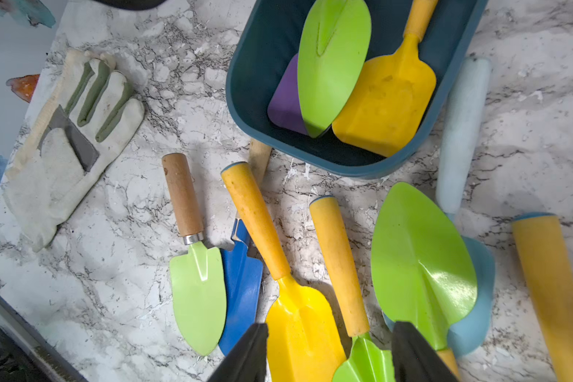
Could you tell me the side and height adjustment to line the gripper up with the yellow shovel at pixel (x=384, y=95)?
The move is 2.0 in to the right and 2.7 in up.
How far do I shift left or right to line up with the work glove at pixel (x=68, y=140)?
Just about 13.7 in to the left.
Relative to where the hand is now, is the purple blade at pixel (x=287, y=102) left or right?
Confirmed: left.
distance gripper fingertips→the green-bladed shovel at pixel (x=331, y=57)?
6.8 in.
In the tool frame, what's the up-or-down component of the offset to the purple blade at pixel (x=287, y=102) from the tool axis?
I'd say 2.4 in up.
Is the purple blade at pixel (x=287, y=102) still farther away than 5.2 in along the line the tool tip is pointing?
yes
